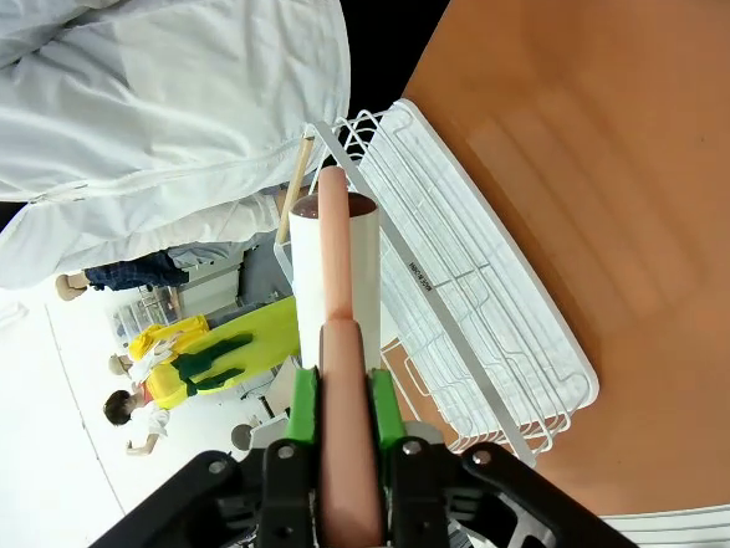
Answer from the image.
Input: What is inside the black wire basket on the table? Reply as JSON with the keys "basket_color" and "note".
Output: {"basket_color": "white", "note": "The wire basket is white, not black."}
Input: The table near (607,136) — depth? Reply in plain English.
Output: From where the picture was taken, the table near (607,136) is about 33.1 cm away.
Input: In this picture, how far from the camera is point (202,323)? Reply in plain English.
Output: The distance between the lens and point (202,323) is 346.7 cm.
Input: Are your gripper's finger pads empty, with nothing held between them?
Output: No, they are holding a pinkish handle.
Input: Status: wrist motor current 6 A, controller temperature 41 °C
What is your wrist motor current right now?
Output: My wrist motor current is 6 A.
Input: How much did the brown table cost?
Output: I can't tell the table's price from a photo.
